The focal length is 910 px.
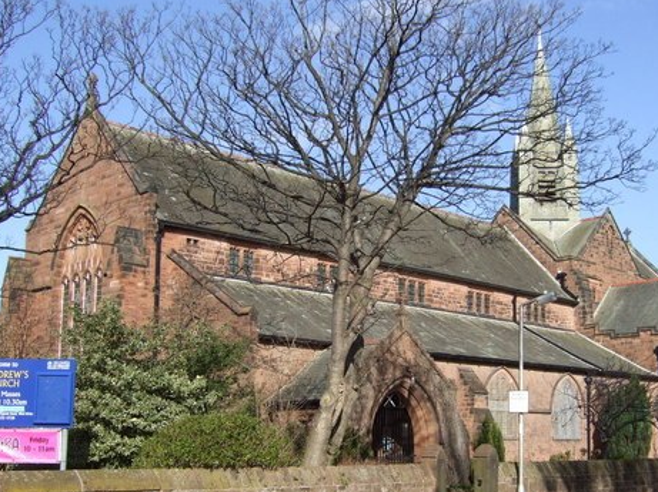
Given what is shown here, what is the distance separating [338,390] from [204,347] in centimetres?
496

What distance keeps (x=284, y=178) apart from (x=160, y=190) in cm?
668

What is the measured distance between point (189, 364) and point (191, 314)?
4765 millimetres

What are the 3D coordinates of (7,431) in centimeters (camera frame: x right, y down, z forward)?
(-482, 279, 1386)

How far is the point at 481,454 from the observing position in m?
19.7

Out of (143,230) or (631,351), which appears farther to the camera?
(631,351)

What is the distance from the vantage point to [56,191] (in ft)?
95.4

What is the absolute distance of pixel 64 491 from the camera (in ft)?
42.2

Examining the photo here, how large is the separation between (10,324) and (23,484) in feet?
64.4

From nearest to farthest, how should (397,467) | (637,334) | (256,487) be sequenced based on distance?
1. (256,487)
2. (397,467)
3. (637,334)

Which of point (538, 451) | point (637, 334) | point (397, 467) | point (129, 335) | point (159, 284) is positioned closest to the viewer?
point (397, 467)

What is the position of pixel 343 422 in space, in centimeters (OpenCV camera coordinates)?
(31, 387, 1976)

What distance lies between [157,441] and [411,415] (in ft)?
49.2

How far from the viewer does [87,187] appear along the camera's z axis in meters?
32.6

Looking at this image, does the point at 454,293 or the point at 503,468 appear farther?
the point at 454,293

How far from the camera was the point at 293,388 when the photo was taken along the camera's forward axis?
2628cm

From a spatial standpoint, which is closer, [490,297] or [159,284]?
[159,284]

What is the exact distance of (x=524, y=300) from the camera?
4165 cm

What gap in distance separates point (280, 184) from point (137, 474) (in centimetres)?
2219

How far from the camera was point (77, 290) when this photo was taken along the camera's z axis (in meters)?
31.7

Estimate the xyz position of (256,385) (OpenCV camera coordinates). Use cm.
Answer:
(-205, 394, 2564)

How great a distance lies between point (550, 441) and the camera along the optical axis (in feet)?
120

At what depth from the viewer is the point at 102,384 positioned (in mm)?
20184
